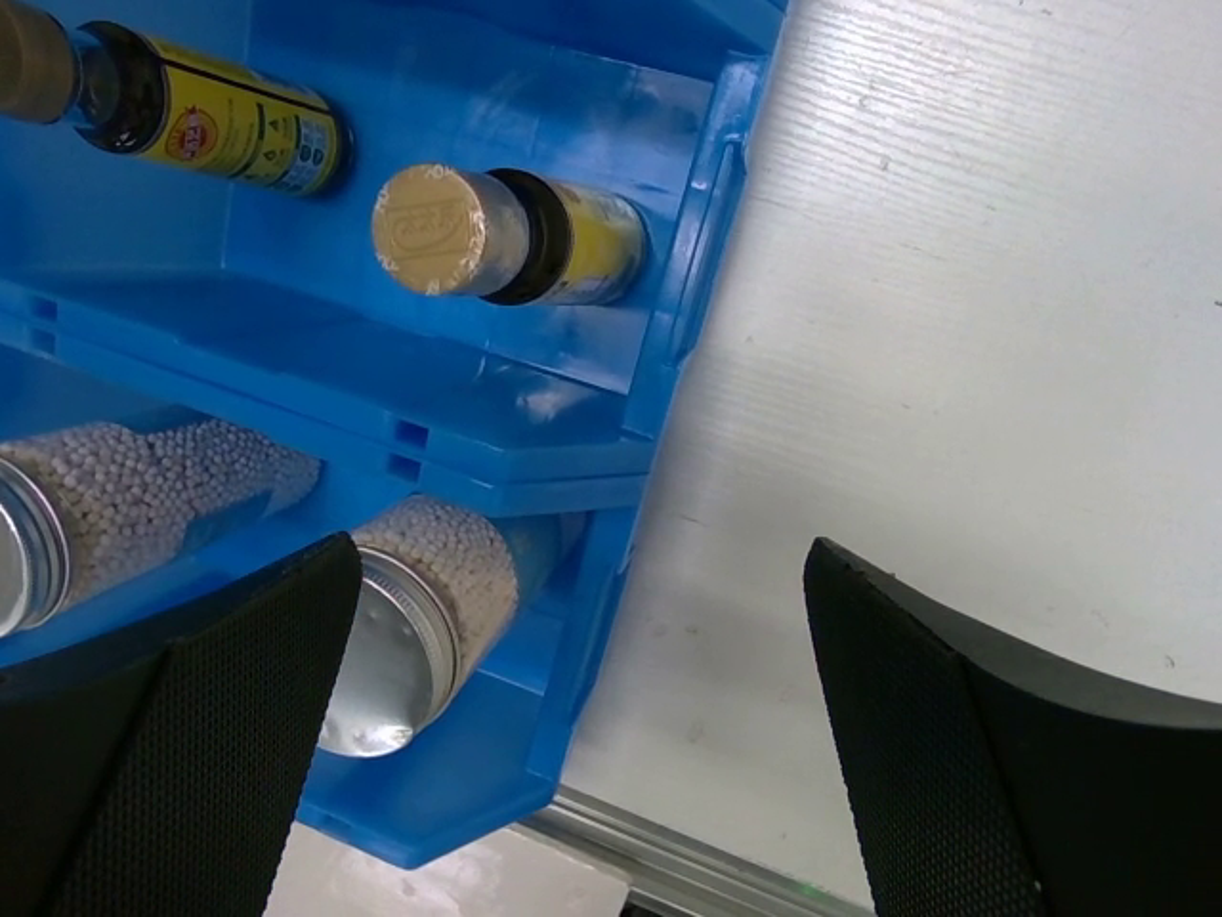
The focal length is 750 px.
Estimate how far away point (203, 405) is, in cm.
23.8
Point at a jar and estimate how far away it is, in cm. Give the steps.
Location: (104, 501)
Opposite edges: (100, 422), (165, 560)
Apparent size = √((165 - 100)² + (560 - 422)²) = 153 px
Real size ≈ 5.4 cm
Depth = focal length × real size / apparent size = 750 × 5.4 / 153 = 26.5 cm
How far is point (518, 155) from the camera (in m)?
0.303
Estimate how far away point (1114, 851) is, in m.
0.061
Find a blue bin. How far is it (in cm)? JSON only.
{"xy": [235, 304], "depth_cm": 29.4}
